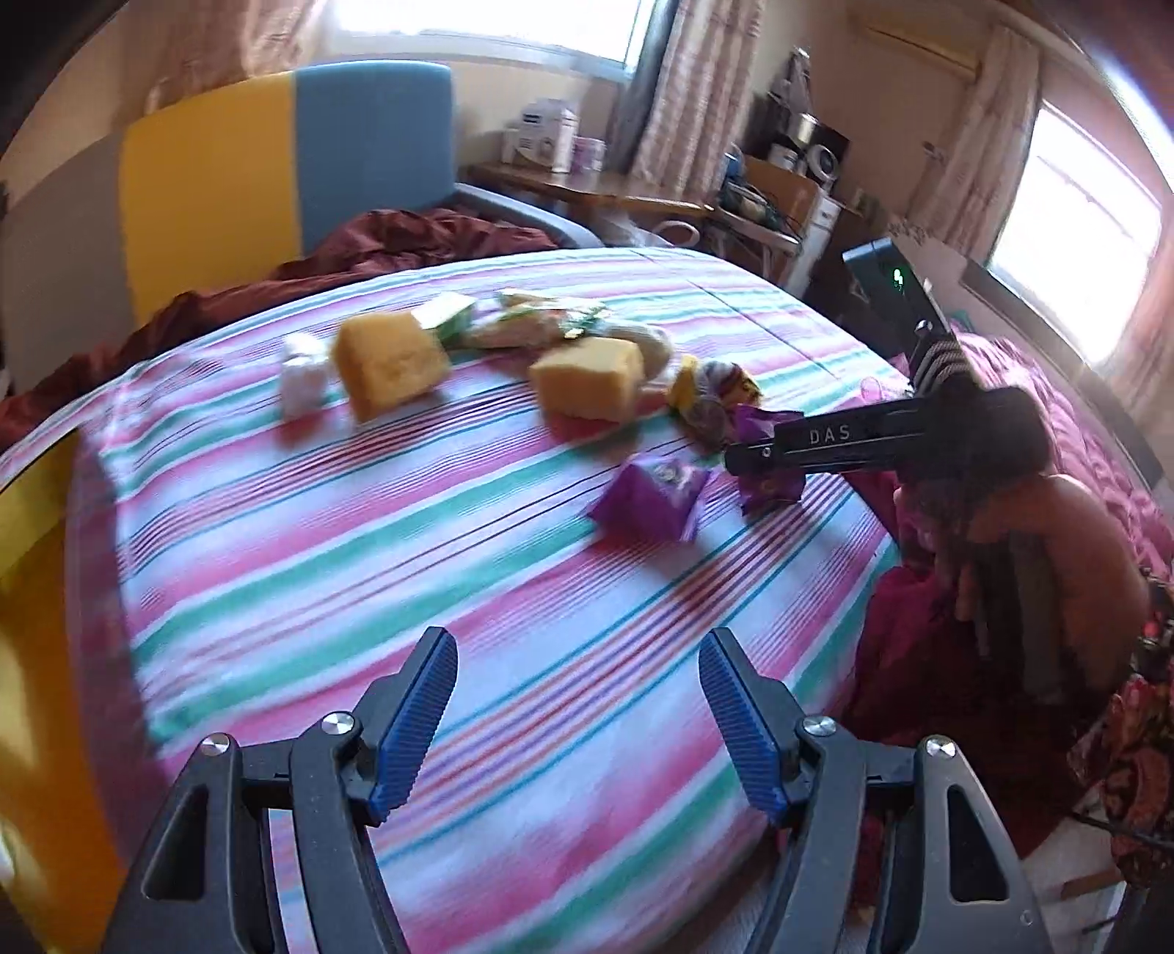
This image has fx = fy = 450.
Check whether the width of the loose packet is under 60 mm. yep
The loose packet — depth? around 209 mm
